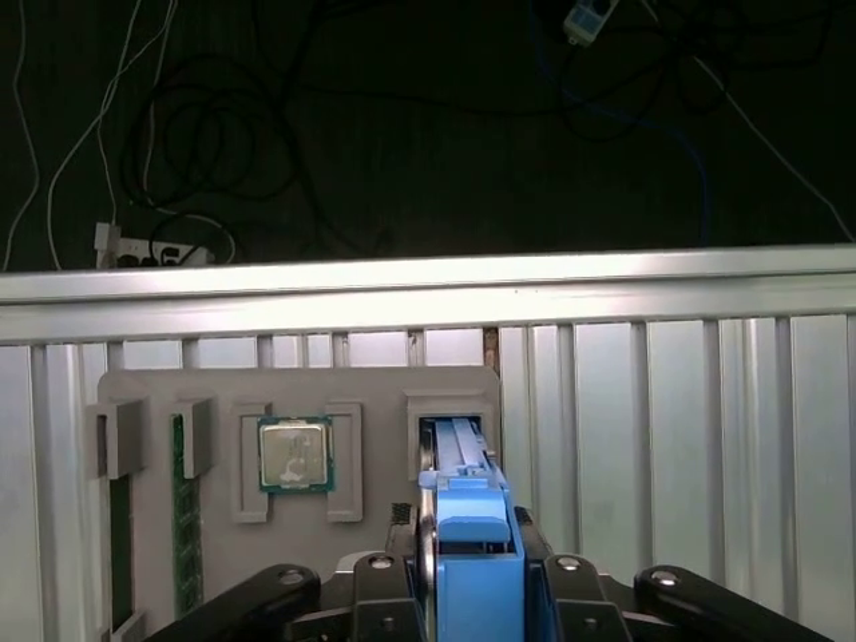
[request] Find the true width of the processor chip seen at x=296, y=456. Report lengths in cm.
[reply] Somewhere near 3.7 centimeters.
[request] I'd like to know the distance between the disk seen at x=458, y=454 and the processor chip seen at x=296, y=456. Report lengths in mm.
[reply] Estimated: 110 millimeters.
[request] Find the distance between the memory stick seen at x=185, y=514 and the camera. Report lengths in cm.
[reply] I'd say 25.5 centimeters.
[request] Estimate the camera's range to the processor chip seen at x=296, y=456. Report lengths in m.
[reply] Maybe 0.261 meters.
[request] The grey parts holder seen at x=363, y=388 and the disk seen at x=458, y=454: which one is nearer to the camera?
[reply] Pretty sure it's the disk.
